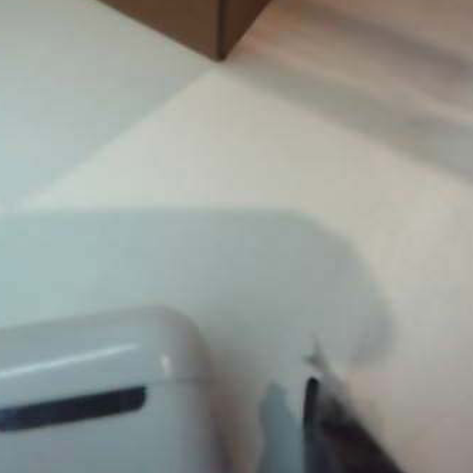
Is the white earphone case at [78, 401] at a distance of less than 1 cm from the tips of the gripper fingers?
no
